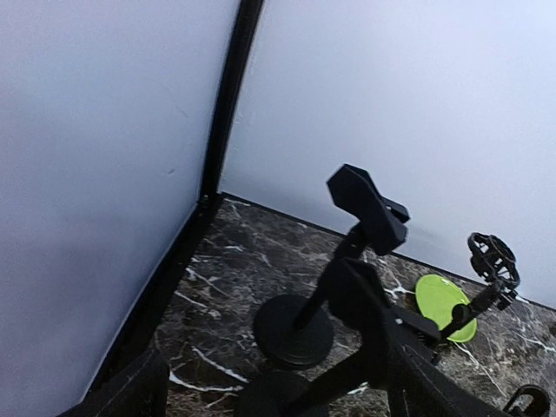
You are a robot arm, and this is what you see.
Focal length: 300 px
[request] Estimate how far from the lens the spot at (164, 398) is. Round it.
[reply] around 0.09 m
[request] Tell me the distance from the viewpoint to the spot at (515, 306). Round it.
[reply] around 0.54 m
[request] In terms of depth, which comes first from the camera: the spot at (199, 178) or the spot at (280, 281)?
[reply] the spot at (280, 281)
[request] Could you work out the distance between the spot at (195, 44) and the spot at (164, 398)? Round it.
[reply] around 0.33 m
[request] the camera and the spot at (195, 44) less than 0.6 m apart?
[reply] yes
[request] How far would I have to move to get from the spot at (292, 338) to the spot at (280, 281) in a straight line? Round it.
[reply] around 0.10 m
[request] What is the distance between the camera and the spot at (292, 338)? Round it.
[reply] around 0.35 m
